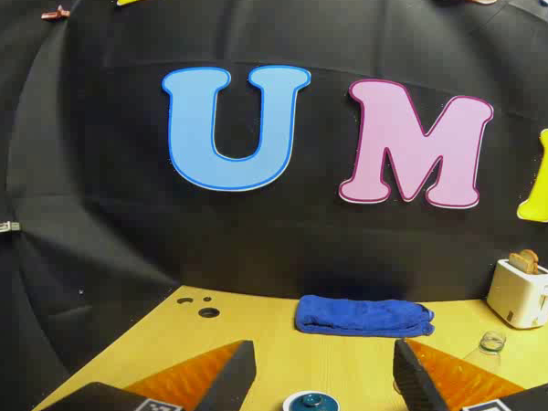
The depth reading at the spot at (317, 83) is 56.8 centimeters.
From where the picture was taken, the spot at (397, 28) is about 50.5 centimeters away.
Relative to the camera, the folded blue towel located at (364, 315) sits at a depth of 68.2 centimeters.
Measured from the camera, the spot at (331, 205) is 64.8 centimeters away.
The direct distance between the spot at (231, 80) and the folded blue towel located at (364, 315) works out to 72.1 centimeters.
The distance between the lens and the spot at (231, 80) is 58.7 centimeters.
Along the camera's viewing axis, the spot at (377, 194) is 61.5 centimeters out.
